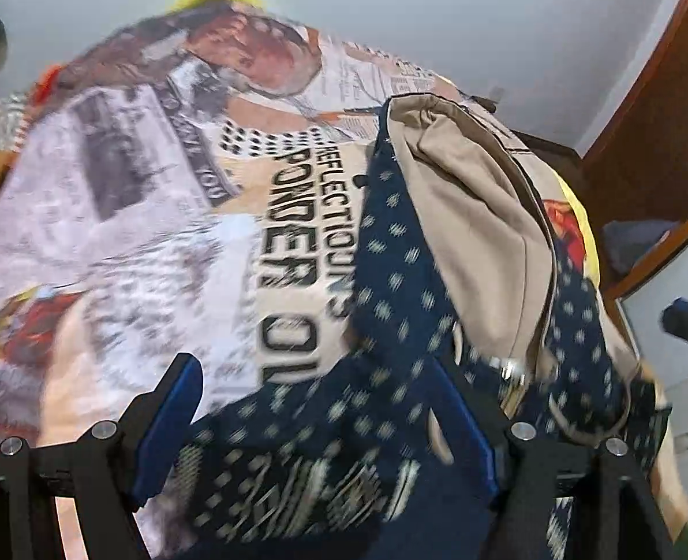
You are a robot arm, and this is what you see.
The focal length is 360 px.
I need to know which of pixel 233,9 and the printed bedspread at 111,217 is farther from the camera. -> pixel 233,9
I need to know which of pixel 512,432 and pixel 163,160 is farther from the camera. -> pixel 163,160
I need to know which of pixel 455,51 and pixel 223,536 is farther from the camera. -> pixel 455,51
